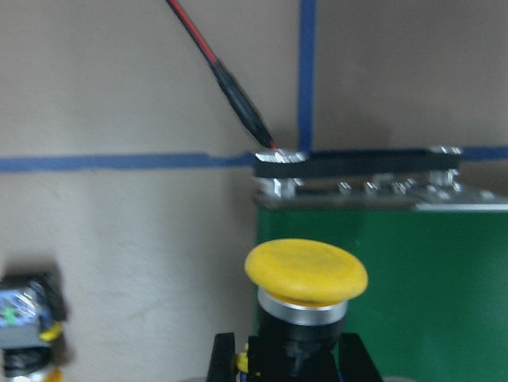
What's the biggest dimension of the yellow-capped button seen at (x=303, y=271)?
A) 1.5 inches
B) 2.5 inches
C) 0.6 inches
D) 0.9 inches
A)

